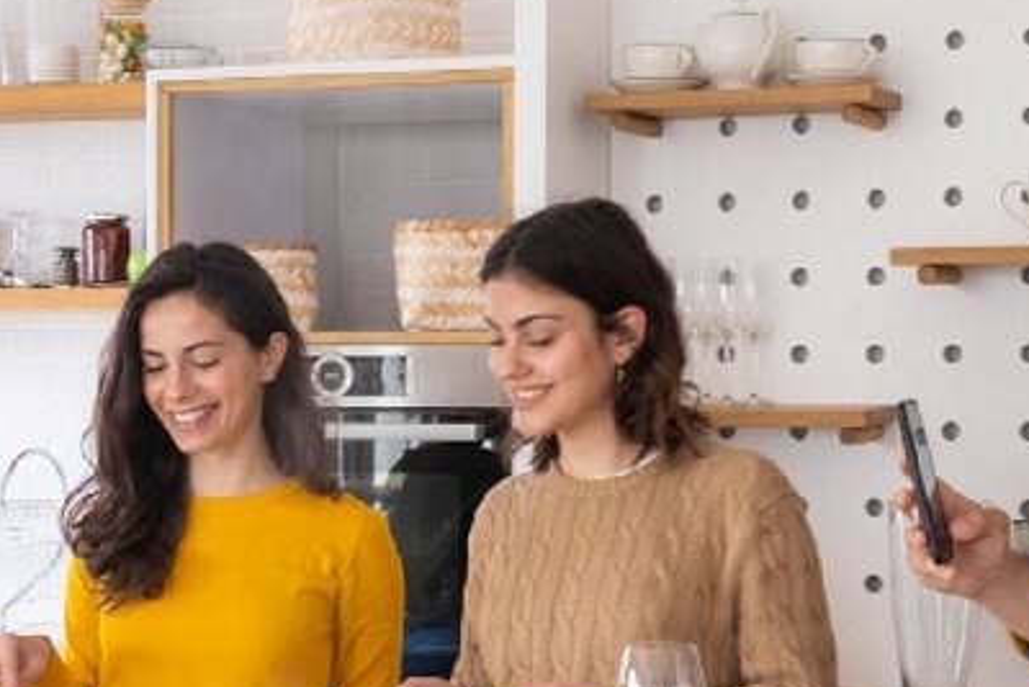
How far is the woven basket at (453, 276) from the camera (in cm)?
482.0
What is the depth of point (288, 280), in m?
5.031
